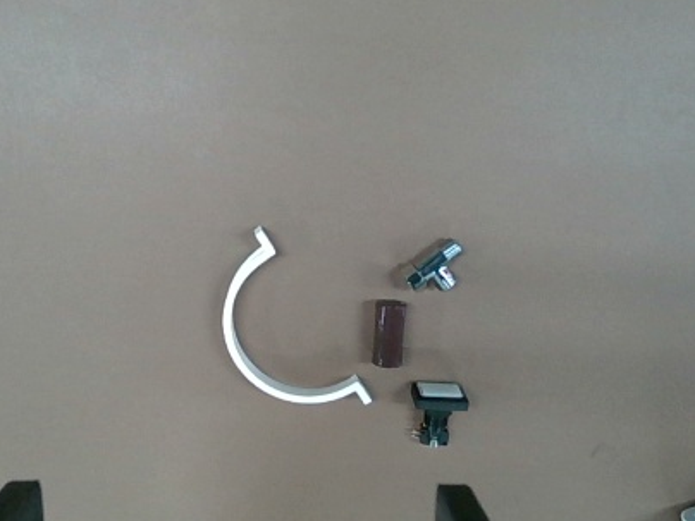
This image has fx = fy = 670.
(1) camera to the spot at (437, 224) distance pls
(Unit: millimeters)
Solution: About 648mm.
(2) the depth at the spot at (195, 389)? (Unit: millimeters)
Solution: About 650mm.
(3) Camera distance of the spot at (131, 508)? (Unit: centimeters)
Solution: About 66.4cm.
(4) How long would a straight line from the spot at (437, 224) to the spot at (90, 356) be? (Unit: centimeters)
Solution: About 36.2cm.
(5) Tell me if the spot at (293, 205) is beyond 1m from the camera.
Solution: No.
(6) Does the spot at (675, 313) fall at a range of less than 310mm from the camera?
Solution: No.
